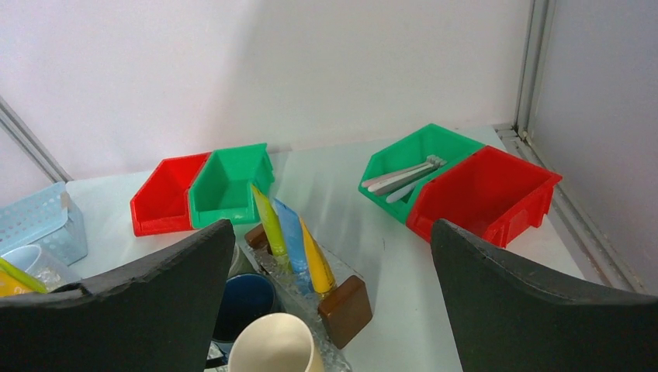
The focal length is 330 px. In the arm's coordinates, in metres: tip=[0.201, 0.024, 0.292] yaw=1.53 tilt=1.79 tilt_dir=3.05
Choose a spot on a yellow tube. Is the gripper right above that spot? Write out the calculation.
Yellow tube: at (266, 211)
Where the gripper would land: below the picture
Error right in the picture ~ -0.116 m
Error up in the picture ~ 0.195 m
Picture right, in the arm's axes = (cos(yaw), sin(yaw)) = (cos(1.53), sin(1.53)) = (0.041, 0.999)
Picture up, in the arm's axes = (-sin(yaw), cos(yaw)) = (-0.999, 0.041)
Move = error right * picture right + error up * picture up = -0.116 * (0.041, 0.999) + 0.195 * (-0.999, 0.041) = (-0.200, -0.108) m
Goal = tip + move = (0.201, 0.024) + (-0.200, -0.108) = (0.001, -0.084) m
Length of the move = sqrt((-0.200)**2 + (-0.108)**2) = 0.227 m
Lined up (within 0.02 m)? 0.227 >= 0.02, so no
